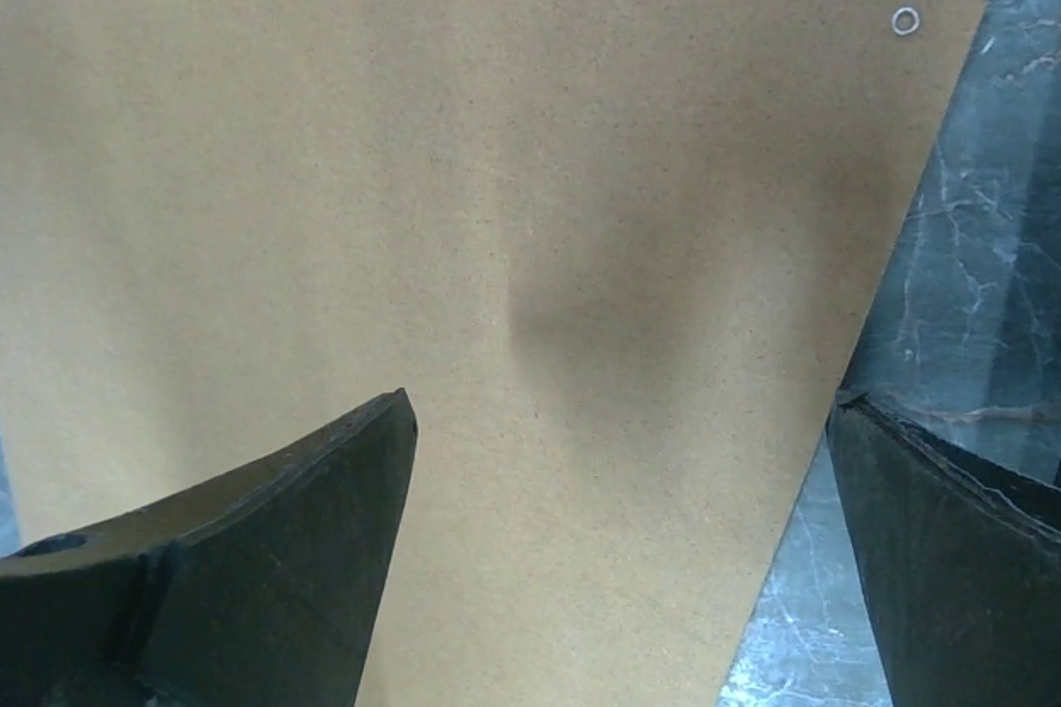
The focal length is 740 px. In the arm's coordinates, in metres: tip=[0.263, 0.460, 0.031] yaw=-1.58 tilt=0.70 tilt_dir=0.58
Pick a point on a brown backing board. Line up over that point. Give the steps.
Brown backing board: pixel (488, 162)
Spot straight below the gripper: (657, 373)
Gap right in the picture ≈ -0.041 m
Gap up in the picture ≈ 0.046 m
Picture right, in the arm's axes = (cos(yaw), sin(yaw)) = (cos(-1.58), sin(-1.58)) = (-0.009, -1.000)
Picture up, in the arm's axes = (-sin(yaw), cos(yaw)) = (1.000, -0.009)
Move = gap right · picture right + gap up · picture up = -0.041 · (-0.009, -1.000) + 0.046 · (1.000, -0.009) = (0.046, 0.041) m
New position = tip + move = (0.263, 0.460) + (0.046, 0.041) = (0.309, 0.501) m
Distance to move = √(0.046² + 0.041²) = 0.062 m
Already lined up (within 0.02 m)? 0.062 ≥ 0.02, so no
